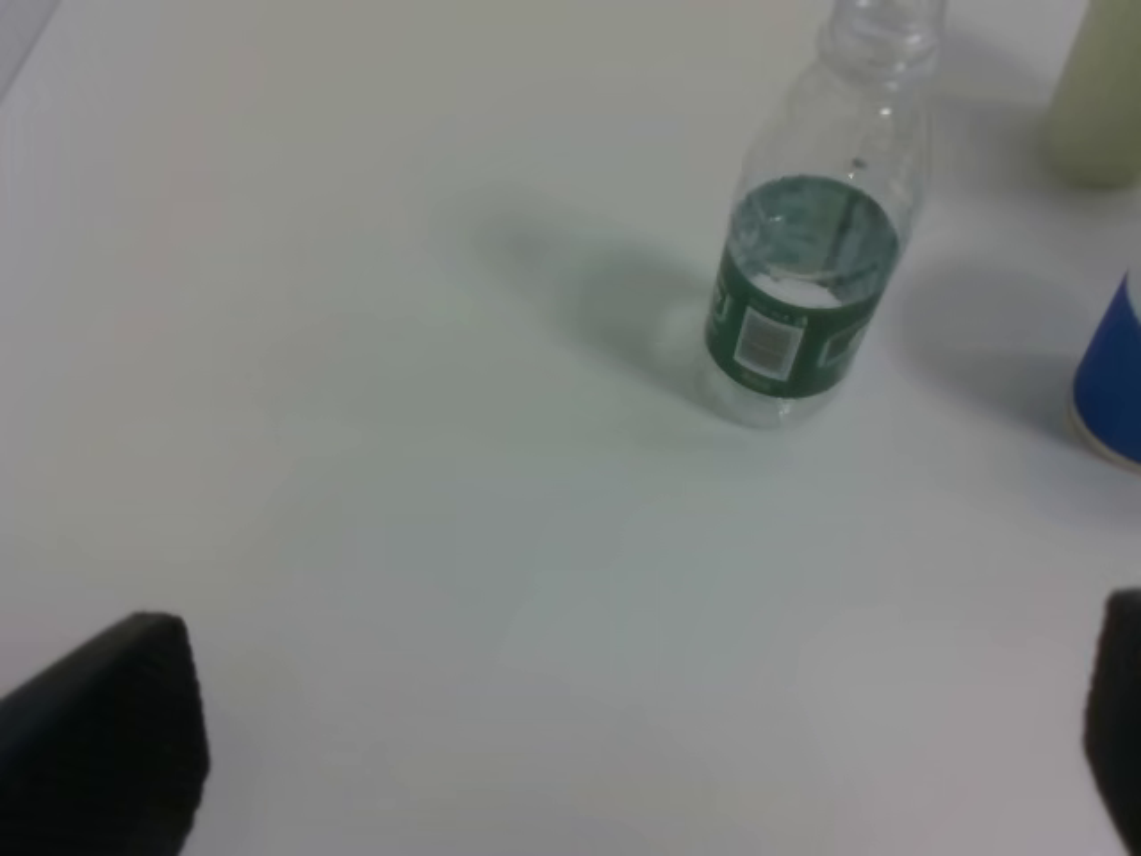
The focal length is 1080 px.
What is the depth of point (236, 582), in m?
0.361
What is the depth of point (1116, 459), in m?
0.406
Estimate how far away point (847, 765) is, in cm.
33.1
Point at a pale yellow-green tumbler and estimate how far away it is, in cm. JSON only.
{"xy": [1095, 115], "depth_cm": 47.6}
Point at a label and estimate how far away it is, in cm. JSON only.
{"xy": [810, 232], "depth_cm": 33.7}
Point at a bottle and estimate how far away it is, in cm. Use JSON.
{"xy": [833, 182], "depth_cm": 33.0}
